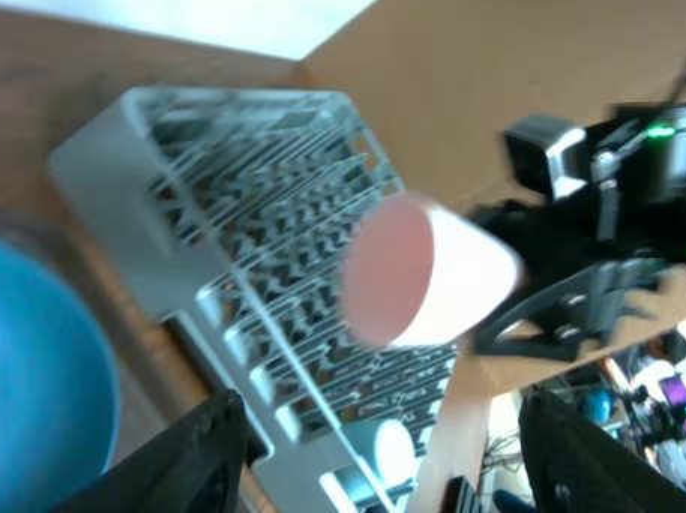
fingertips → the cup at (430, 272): 126 mm.
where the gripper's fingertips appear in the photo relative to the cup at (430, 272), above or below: Below.
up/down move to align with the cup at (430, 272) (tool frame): Down: 35 mm.
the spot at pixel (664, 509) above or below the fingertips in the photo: Below.
